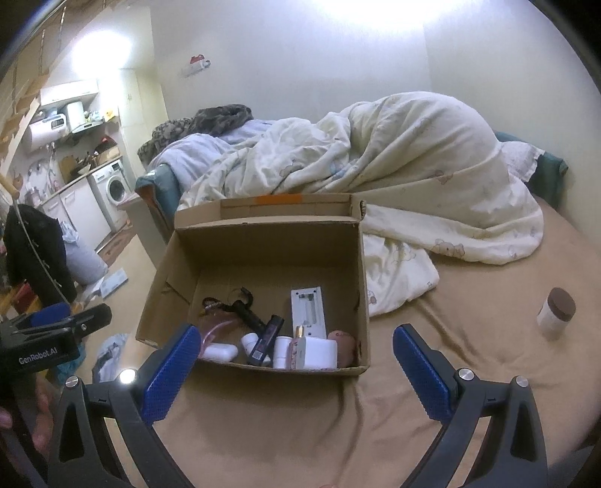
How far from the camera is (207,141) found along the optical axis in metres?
0.671

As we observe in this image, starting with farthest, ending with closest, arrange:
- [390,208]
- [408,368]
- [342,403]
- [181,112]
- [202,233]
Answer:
[181,112] → [390,208] → [202,233] → [342,403] → [408,368]

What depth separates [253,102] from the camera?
139.0 centimetres

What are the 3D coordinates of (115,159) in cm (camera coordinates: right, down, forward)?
(-235.2, -129.7, 206.0)

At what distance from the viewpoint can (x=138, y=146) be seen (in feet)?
7.669

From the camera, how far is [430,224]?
408 mm

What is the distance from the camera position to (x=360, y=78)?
1.275 m

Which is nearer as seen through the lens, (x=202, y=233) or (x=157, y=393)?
(x=157, y=393)

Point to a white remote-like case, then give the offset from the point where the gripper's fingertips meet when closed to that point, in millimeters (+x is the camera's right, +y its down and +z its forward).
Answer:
(308,309), offset (13, 33, 190)

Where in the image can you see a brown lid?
(557,312)

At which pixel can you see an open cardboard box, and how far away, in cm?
(262, 243), 34.4 cm

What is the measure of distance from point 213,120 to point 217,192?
1.878 ft

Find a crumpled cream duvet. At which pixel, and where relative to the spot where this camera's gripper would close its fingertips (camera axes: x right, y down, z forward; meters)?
(413, 168), offset (0.242, -0.232, 0.291)

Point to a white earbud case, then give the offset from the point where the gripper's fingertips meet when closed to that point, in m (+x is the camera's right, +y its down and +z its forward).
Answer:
[219, 352], offset (-0.107, 0.086, 0.149)

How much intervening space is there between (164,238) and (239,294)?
42.8 centimetres

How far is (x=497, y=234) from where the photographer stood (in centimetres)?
37.5

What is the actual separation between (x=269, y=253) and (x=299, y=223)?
86 millimetres

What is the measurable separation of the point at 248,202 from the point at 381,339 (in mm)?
380

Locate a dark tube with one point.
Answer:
(268, 338)

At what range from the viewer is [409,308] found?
0.331 m

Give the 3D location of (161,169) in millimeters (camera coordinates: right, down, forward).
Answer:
(-403, -268, 555)

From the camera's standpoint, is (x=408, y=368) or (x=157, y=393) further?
(x=408, y=368)

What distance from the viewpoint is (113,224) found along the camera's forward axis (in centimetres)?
209.8
